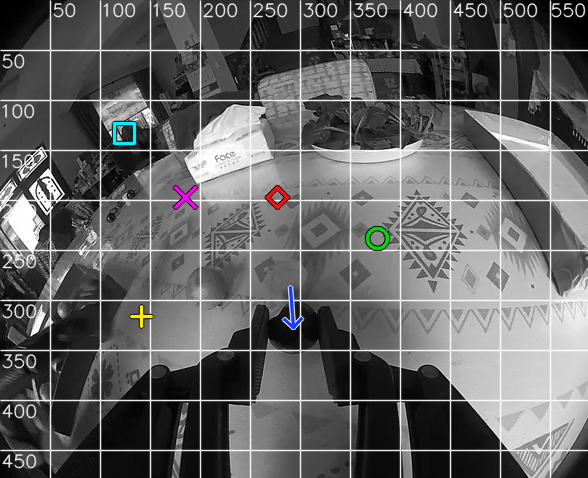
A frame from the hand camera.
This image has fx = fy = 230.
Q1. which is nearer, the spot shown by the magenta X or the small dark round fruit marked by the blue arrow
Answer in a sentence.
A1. The small dark round fruit marked by the blue arrow is the nearer one.

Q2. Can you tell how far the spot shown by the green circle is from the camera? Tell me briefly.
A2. 169 mm or so.

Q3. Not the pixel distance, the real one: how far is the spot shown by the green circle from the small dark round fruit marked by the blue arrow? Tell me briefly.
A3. Looks like 103 mm.

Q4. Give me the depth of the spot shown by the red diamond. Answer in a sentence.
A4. I'd say 249 mm.

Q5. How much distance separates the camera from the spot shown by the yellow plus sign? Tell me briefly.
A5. 189 mm or so.

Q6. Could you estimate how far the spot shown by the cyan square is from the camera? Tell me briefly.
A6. Estimated at 2392 mm.

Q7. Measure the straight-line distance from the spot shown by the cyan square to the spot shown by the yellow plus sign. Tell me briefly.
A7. roughly 3773 mm

